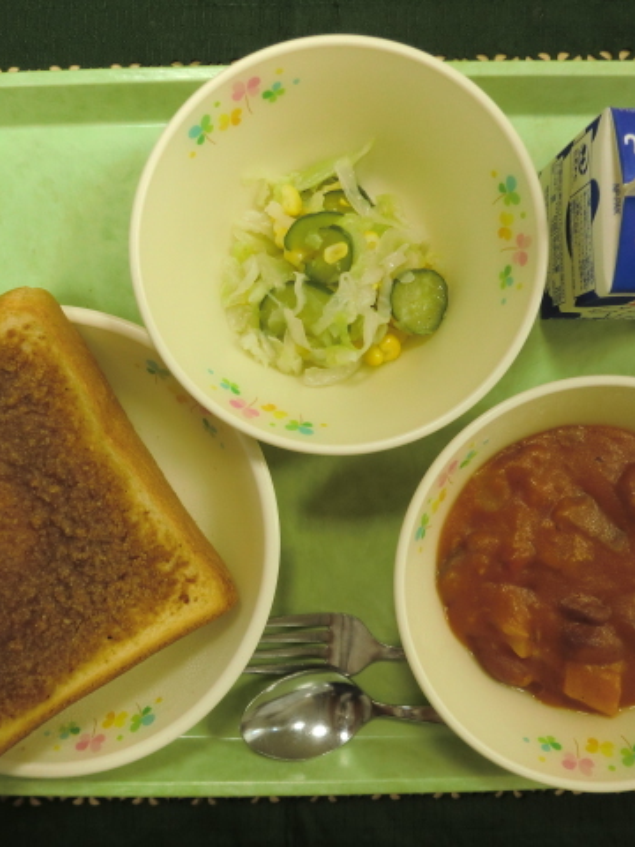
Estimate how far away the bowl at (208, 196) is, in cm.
30.2
